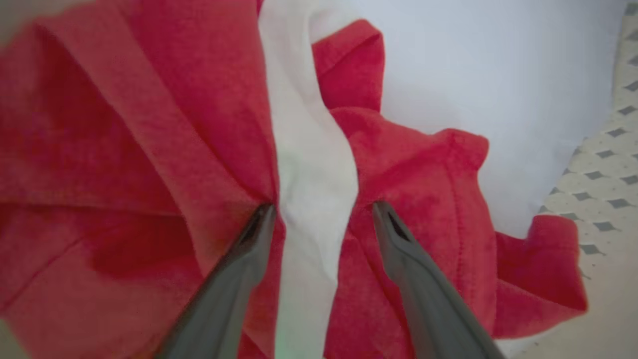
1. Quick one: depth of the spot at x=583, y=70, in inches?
about 8 inches
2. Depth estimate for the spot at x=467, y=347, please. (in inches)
about 2 inches
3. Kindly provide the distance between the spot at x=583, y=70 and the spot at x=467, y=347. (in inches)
about 12 inches
